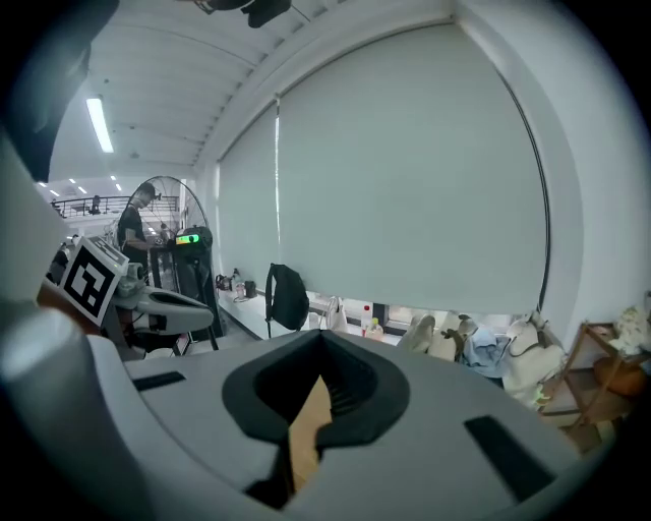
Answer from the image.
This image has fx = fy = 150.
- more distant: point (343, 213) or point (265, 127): point (265, 127)
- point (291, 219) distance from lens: 1208 millimeters
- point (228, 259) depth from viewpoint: 2135 millimeters
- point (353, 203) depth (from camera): 882 millimeters
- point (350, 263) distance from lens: 931 millimeters
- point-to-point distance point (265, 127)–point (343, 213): 1428 millimeters
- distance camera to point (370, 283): 866 millimeters
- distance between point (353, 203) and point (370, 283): 487 millimeters
